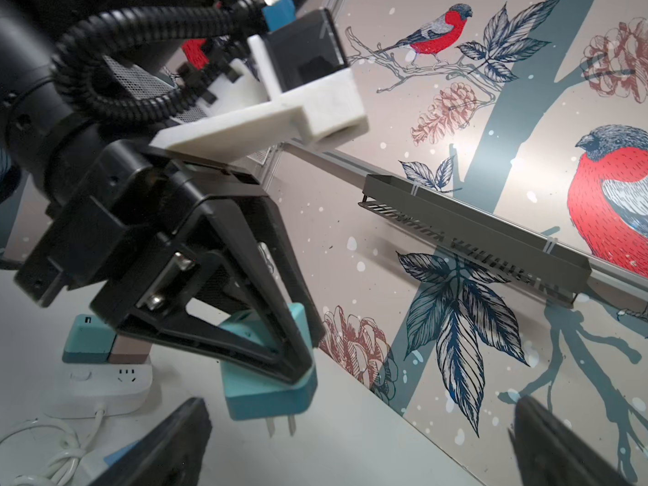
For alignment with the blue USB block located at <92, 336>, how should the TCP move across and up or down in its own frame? Left by 30.7 cm, down by 17.0 cm.
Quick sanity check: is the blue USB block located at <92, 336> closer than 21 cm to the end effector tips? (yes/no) No.
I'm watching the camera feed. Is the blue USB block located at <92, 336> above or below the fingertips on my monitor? Above.
